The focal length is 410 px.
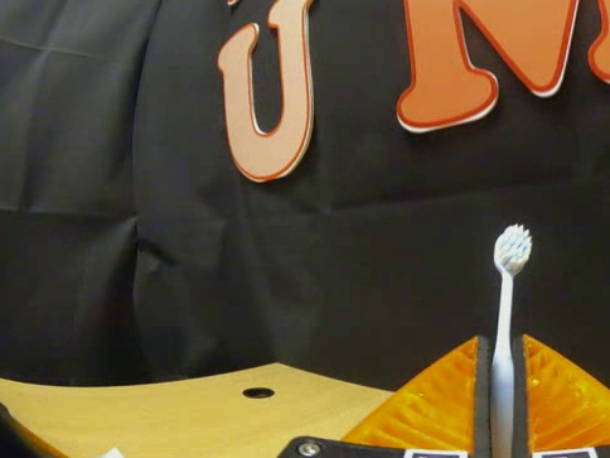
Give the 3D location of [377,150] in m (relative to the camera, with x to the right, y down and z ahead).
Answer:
(0.075, -0.092, 0.411)

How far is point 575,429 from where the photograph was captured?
0.07 meters

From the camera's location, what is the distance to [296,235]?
55.3cm

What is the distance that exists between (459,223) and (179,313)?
1.769 ft

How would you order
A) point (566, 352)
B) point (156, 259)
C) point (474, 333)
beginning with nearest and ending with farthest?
point (566, 352) < point (474, 333) < point (156, 259)

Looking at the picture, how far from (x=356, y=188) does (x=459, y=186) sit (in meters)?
0.13

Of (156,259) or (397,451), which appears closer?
(397,451)

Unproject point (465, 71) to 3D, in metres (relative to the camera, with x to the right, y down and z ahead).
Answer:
(0.134, -0.158, 0.310)

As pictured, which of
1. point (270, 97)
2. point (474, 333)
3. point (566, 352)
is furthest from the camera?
point (270, 97)

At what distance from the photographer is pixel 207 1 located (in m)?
0.70

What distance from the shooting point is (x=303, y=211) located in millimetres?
530

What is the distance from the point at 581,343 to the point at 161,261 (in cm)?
65.0

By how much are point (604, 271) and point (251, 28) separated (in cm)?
60.4

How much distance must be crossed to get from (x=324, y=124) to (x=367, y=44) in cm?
11.6

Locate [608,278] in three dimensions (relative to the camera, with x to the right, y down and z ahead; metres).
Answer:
(0.241, 0.057, 0.263)

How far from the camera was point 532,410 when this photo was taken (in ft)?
0.28

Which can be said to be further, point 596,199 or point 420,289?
point 420,289

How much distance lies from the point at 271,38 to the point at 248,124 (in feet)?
0.47

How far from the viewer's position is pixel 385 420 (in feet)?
0.31

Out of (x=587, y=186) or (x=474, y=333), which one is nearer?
(x=587, y=186)

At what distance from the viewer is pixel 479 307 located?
1.210 ft

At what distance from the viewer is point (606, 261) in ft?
0.85

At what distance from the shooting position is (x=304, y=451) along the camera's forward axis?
0.266ft
